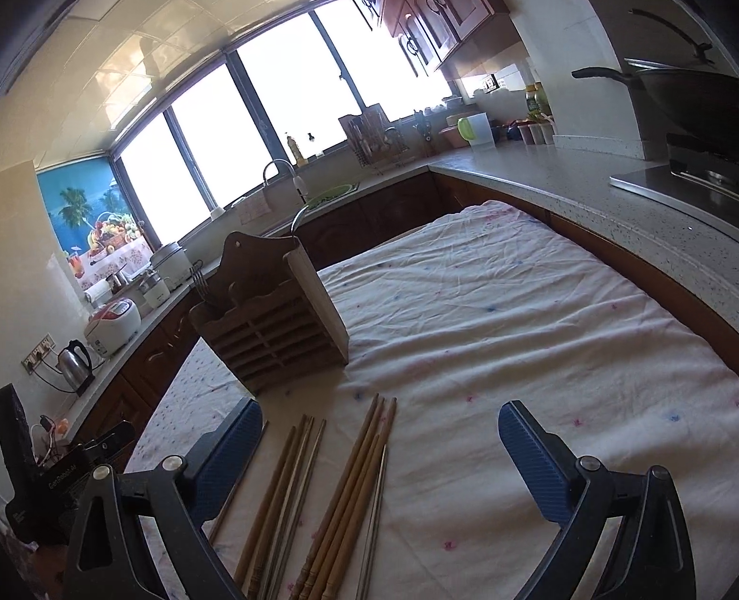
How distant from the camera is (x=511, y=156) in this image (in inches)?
28.49

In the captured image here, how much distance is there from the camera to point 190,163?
1773 mm

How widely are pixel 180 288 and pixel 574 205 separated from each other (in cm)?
187.4

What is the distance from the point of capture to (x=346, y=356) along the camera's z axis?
33.0 cm

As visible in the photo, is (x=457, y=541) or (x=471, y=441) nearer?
(x=457, y=541)

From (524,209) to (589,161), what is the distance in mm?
212

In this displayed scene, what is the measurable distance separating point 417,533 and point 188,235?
246.8cm

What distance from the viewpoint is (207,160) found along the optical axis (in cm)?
179.9

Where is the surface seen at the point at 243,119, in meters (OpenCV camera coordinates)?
(-0.904, -1.305, 1.679)

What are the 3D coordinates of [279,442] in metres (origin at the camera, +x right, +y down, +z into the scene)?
(-0.090, 0.140, 0.258)

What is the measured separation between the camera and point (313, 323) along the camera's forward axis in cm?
30.1

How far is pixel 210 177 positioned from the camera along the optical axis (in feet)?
6.102

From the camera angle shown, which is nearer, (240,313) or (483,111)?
(240,313)

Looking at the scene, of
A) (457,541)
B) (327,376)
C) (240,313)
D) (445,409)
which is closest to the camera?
(457,541)

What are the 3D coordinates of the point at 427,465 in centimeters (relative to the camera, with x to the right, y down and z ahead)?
(4.0, 11.6, 18.0)

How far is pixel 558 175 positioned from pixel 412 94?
5.404ft

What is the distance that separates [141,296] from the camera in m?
1.493

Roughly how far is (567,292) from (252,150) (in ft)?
7.025

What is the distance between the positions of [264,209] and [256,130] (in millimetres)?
626

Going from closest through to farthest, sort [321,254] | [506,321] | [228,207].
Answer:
[506,321] < [321,254] < [228,207]

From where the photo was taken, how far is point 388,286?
17.31 inches

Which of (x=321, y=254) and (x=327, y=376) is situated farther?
(x=321, y=254)

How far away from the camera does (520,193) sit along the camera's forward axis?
460 millimetres
